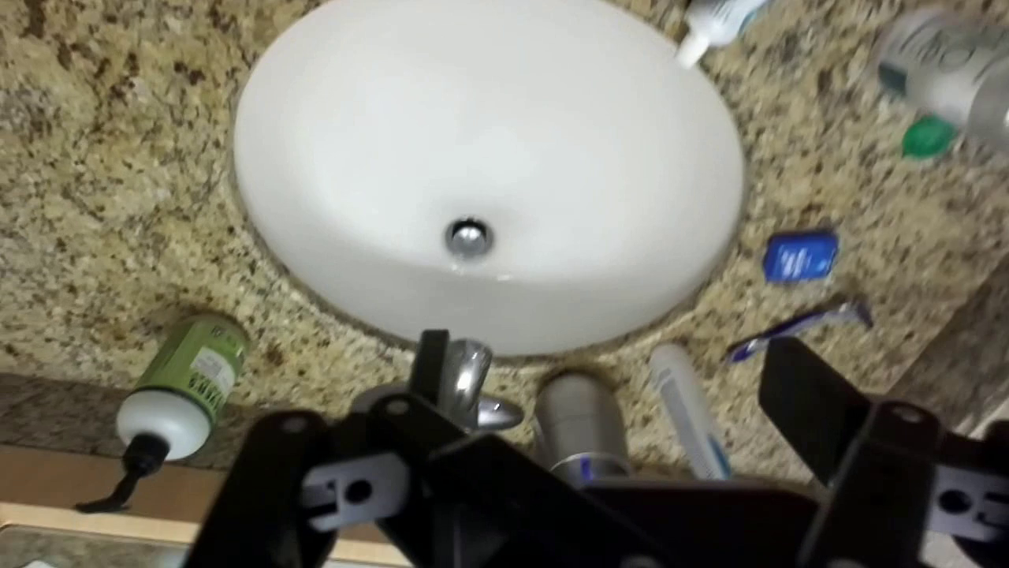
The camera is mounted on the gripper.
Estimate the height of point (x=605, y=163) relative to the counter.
0.0 cm
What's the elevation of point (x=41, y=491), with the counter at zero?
12.5 cm
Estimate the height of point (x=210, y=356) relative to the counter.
5.7 cm
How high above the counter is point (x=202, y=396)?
9.4 cm
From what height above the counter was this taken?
41.5 cm
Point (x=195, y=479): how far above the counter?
9.5 cm
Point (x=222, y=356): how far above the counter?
4.9 cm
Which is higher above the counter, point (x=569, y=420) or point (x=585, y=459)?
Point (x=585, y=459)
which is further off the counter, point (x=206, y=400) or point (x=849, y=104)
Point (x=206, y=400)
